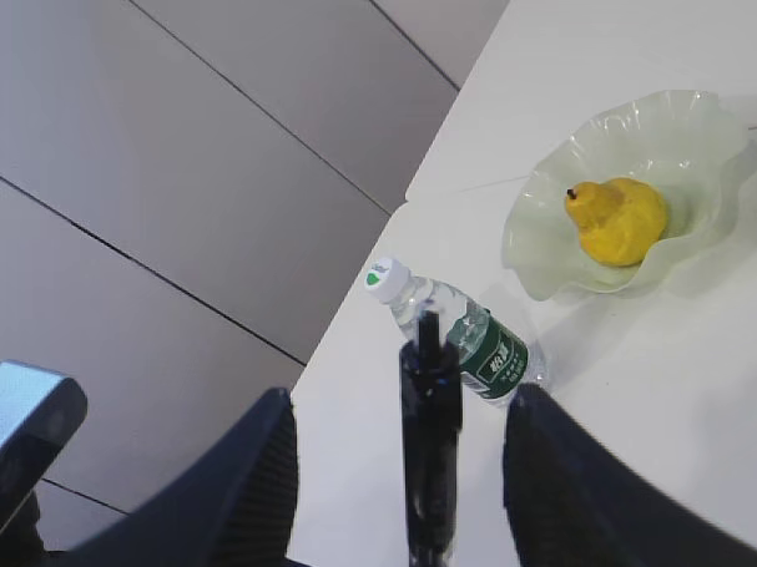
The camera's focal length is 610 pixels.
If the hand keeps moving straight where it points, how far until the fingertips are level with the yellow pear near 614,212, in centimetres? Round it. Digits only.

36

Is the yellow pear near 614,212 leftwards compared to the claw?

no

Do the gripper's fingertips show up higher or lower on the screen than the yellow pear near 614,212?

lower

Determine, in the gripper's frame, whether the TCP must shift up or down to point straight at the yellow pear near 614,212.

down

